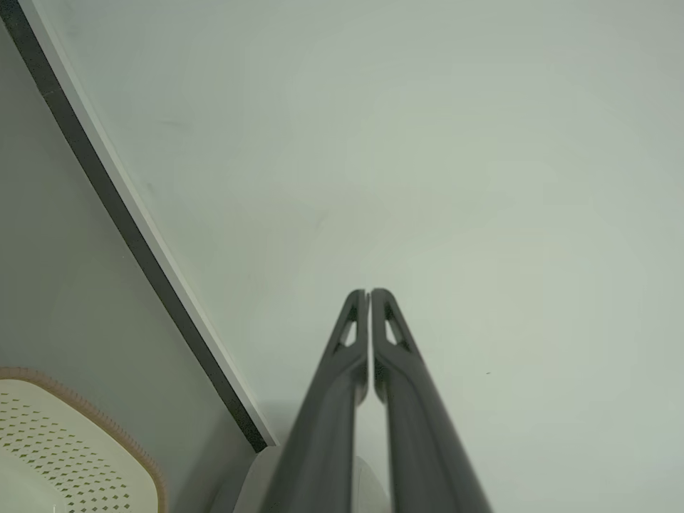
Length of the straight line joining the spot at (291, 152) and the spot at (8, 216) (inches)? 15.6 inches
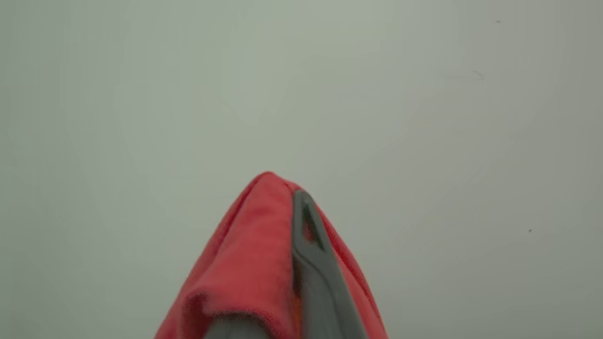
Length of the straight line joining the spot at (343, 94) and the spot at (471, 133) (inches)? 9.9 inches
